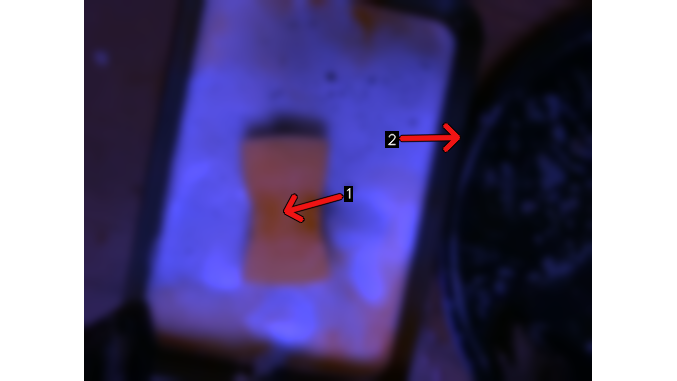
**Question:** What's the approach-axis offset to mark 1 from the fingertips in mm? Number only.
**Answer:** 158

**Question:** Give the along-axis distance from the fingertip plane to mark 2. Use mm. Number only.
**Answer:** 203

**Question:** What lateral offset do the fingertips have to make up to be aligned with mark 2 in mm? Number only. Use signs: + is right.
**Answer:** 96

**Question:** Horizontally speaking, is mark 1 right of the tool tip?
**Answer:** nope

